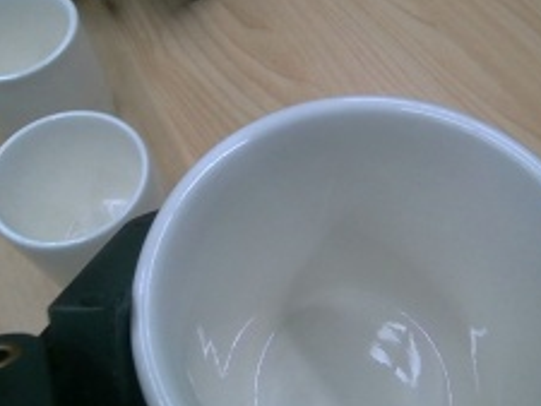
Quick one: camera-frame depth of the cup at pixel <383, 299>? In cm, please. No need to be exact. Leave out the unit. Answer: 11
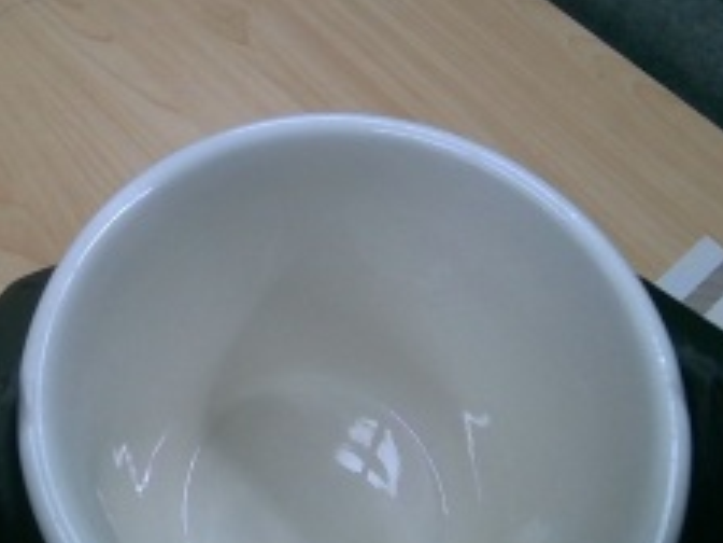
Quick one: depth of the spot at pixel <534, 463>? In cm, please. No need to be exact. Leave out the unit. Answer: 9
